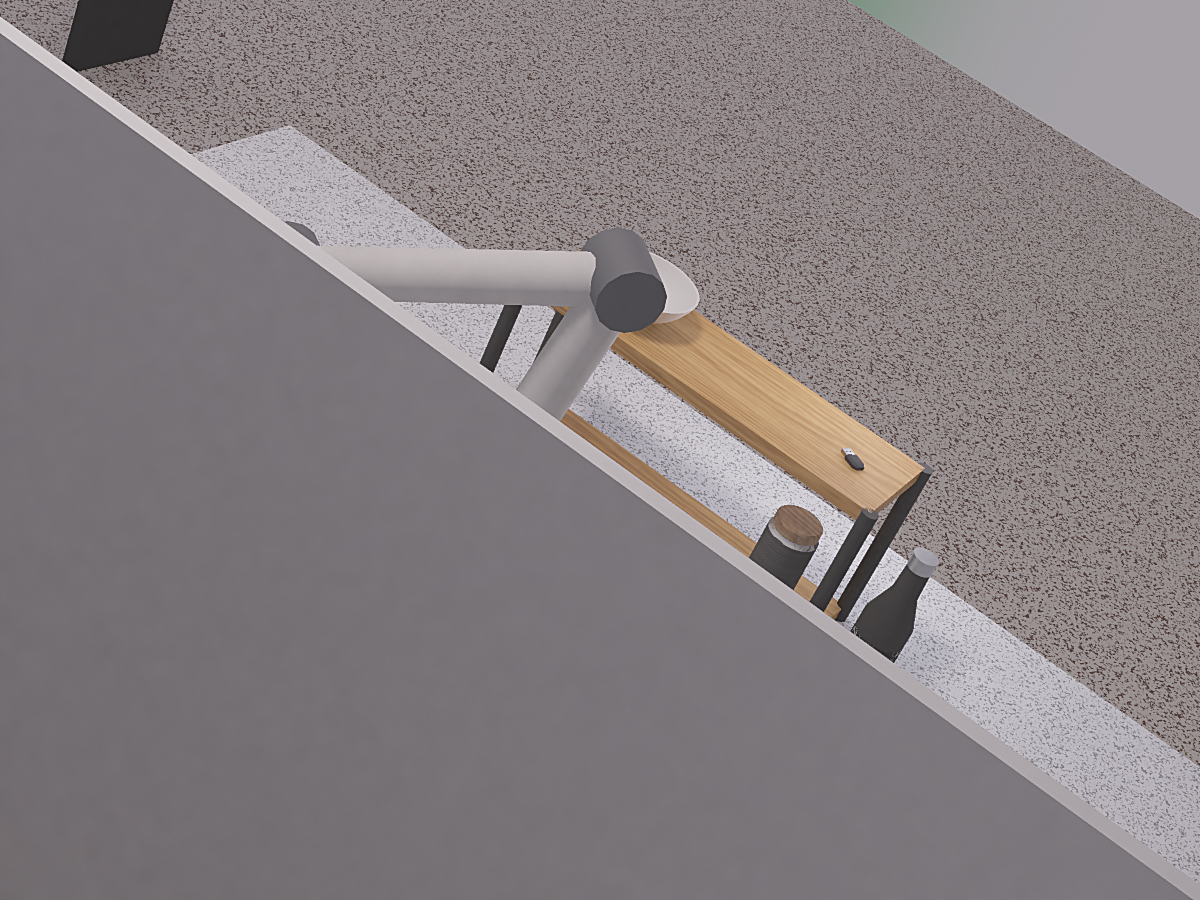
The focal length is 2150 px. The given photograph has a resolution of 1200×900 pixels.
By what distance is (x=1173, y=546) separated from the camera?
4.75 meters

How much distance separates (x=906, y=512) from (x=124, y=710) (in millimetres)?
970

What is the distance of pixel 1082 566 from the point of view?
4527mm

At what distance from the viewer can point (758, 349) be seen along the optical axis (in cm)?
474.5

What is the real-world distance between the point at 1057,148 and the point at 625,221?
201.6 cm

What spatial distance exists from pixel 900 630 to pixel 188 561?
852mm

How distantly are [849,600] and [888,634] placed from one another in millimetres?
221

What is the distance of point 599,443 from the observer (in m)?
2.67

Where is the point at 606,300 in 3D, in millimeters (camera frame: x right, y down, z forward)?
(7, -158, 2270)

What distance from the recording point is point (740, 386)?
2466 millimetres

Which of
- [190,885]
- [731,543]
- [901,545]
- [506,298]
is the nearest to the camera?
[190,885]

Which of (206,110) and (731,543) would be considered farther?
(206,110)

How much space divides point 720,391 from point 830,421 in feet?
0.46

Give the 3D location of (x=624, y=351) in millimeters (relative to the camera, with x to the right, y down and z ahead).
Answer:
(28, -112, 2451)

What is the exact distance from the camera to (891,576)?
271.9 cm

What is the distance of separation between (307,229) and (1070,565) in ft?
8.34

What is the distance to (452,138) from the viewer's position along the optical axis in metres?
5.00

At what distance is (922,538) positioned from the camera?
4370mm

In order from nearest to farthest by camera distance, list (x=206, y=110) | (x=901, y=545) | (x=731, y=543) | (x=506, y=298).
(x=506, y=298)
(x=731, y=543)
(x=901, y=545)
(x=206, y=110)

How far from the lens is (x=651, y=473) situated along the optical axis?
2663 millimetres

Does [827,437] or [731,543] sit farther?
[731,543]

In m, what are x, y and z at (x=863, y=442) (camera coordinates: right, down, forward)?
(0.303, -0.009, 2.472)

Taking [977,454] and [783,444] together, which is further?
[977,454]
